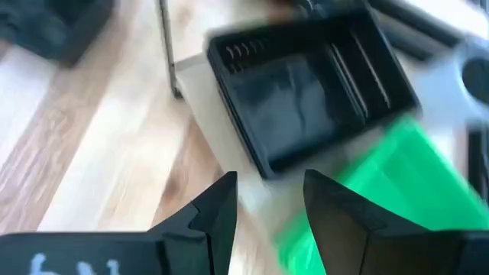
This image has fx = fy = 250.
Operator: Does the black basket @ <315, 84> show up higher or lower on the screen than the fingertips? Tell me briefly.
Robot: The black basket @ <315, 84> is higher in the image.
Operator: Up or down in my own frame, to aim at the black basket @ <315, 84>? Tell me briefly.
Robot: Up, as the camera sees it.
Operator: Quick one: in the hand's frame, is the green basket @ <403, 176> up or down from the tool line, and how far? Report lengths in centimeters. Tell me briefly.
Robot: Move the gripper 6.4 cm down.
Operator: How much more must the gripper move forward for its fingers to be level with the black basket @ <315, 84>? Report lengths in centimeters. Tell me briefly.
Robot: Still 14.7 cm.
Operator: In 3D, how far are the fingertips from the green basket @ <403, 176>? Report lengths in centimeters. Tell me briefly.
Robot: Around 19.6 cm, I'd say.
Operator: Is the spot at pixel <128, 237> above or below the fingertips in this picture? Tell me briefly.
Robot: In the picture, the spot at pixel <128, 237> is below the fingertips.
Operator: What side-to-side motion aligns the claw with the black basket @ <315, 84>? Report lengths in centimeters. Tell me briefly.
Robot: 5.7 cm right or so.
